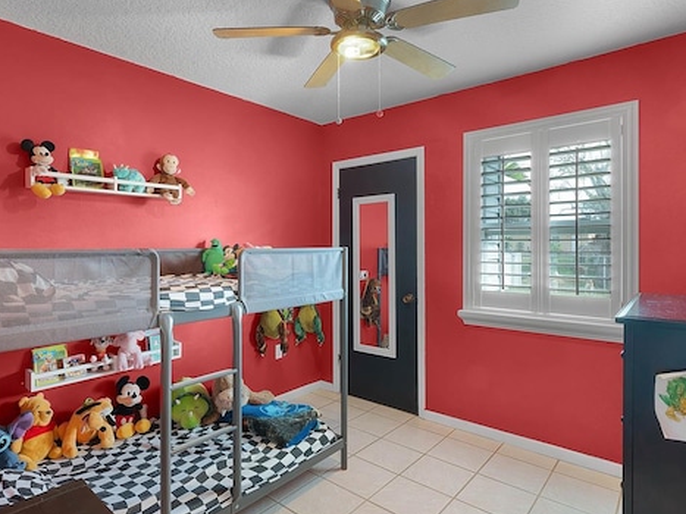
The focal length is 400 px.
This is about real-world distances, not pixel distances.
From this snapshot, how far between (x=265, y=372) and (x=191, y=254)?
4.29 feet

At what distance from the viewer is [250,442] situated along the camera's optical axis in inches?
94.8

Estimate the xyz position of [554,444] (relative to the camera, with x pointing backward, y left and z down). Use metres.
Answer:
(-2.80, -1.38, 1.23)

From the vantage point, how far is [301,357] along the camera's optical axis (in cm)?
380

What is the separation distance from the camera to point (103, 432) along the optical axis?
2224mm

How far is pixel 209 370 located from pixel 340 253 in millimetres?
1355

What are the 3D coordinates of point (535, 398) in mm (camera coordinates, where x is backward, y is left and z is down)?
(-2869, -1288, 960)

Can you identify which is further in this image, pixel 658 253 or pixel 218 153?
pixel 218 153

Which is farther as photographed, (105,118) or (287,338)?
(287,338)

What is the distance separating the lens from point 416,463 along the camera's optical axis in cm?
268

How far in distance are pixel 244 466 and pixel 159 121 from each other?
222 cm

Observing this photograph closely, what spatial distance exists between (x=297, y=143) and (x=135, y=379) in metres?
2.37

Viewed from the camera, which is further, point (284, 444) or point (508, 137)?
point (508, 137)

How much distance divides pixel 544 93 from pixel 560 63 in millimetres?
187

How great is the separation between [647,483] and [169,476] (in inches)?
66.6

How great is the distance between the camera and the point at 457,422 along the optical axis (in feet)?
10.5

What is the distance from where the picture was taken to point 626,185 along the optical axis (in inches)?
98.4

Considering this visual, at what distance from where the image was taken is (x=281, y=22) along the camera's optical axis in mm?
2060

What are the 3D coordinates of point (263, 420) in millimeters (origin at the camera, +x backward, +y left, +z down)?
(-2520, 508, 1027)

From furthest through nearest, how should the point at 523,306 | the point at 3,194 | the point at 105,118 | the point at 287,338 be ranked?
the point at 287,338, the point at 523,306, the point at 105,118, the point at 3,194

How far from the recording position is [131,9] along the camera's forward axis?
1.90 m

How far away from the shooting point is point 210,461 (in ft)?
6.98

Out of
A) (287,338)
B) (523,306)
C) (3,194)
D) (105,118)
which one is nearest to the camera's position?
(3,194)
